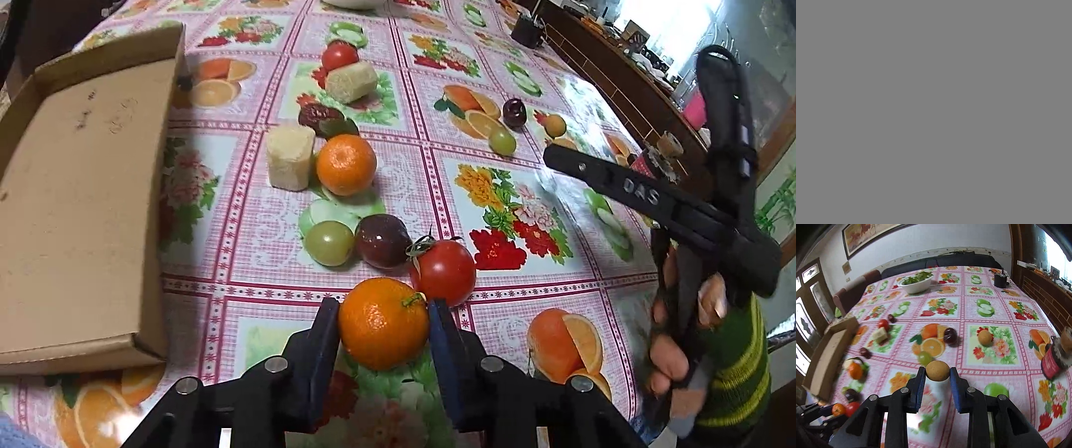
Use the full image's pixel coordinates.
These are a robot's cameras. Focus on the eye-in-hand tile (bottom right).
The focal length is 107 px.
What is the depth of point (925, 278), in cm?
35.1
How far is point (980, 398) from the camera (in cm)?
6.7
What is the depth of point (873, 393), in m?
0.142
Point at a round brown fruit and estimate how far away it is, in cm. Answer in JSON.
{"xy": [937, 371], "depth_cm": 11.3}
